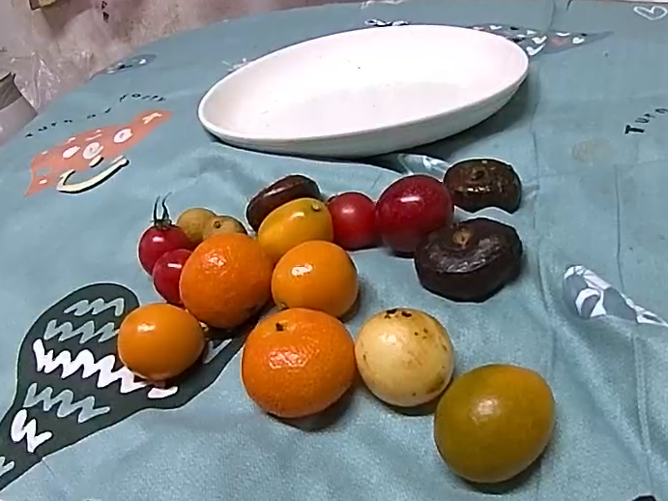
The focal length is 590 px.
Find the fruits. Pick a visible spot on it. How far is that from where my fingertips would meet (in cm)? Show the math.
Where the fingertips would meet: pixel (374, 499), depth ≈ 12.9 cm
Fruits: pixel (299, 363), depth ≈ 21.1 cm
Ahead = object depth - fingertip depth = 21.1 - 12.9 = 8.2 cm
Right of the fingertips ≈ -2.6 cm
Down from the fingertips ≈ -2.7 cm
Total distance = √(ahead² + right² + down²) = √(8.2² + (-2.6)² + (-2.7)²) = 9.0 cm
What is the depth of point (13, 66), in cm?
108.5
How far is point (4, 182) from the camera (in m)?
0.465
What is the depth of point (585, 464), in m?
0.187
